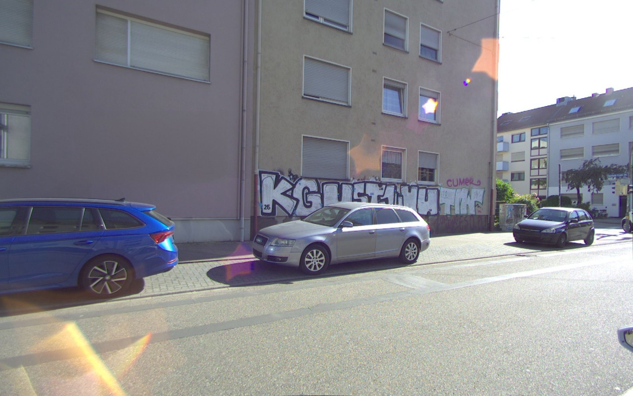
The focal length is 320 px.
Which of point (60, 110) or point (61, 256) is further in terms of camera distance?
point (60, 110)

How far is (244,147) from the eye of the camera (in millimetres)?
10486

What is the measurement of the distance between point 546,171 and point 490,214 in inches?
1384

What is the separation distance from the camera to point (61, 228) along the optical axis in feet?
16.1

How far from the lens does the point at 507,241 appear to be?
1271 cm

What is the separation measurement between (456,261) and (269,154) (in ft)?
21.7

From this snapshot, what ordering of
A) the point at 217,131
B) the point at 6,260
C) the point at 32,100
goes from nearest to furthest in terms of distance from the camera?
the point at 6,260
the point at 32,100
the point at 217,131

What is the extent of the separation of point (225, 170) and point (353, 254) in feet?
16.8

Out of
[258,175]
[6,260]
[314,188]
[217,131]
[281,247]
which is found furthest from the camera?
[314,188]

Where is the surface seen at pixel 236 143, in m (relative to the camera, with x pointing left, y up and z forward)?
(2.63, 1.74, 10.34)

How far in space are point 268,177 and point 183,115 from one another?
3176 millimetres

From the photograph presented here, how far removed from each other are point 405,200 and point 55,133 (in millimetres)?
12169

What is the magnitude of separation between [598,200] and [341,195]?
43005 mm

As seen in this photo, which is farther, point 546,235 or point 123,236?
point 546,235

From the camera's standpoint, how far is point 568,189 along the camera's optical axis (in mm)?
42231

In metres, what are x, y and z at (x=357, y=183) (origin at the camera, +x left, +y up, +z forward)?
(-1.53, 0.62, 12.89)

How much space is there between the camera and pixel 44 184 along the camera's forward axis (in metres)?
8.03

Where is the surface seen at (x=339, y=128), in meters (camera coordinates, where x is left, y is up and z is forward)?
(-0.77, 2.64, 12.49)

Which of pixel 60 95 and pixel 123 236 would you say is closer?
pixel 123 236

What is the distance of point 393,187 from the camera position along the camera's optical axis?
13.9 meters

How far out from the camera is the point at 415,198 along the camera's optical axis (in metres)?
14.5

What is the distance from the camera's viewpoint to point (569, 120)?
42.2 meters

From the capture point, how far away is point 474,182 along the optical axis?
16.6m
